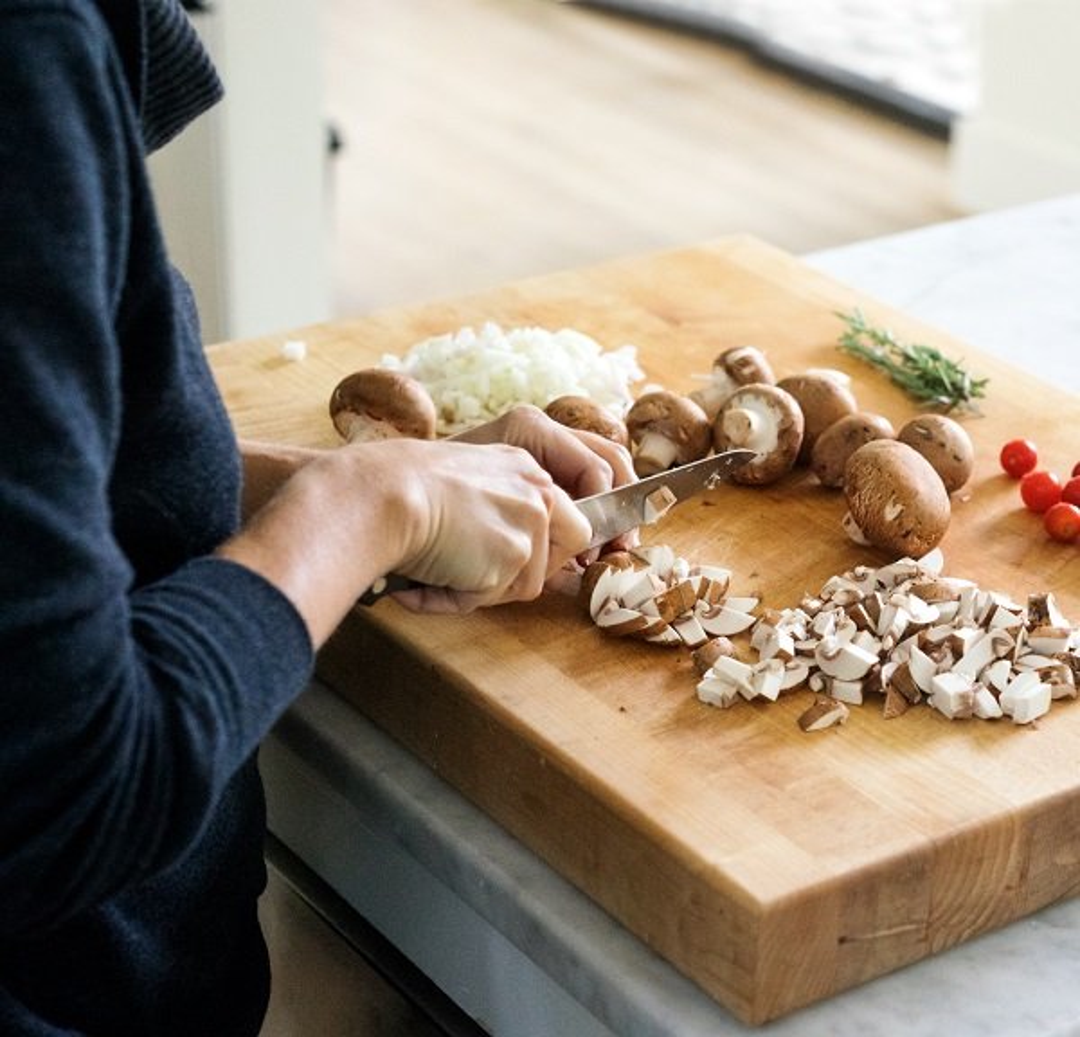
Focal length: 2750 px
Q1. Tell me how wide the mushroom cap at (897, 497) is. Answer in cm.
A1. Roughly 4.6 centimeters.

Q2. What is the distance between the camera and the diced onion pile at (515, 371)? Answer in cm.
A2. It's about 145.5 centimeters away.

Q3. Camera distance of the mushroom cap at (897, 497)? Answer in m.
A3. 1.318 meters, roughly.

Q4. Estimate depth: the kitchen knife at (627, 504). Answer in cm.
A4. I'd estimate 130.8 centimeters.

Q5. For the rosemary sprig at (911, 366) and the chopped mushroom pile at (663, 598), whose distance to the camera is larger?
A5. Looks like the rosemary sprig.

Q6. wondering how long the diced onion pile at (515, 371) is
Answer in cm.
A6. It measures roughly 13.6 centimeters.

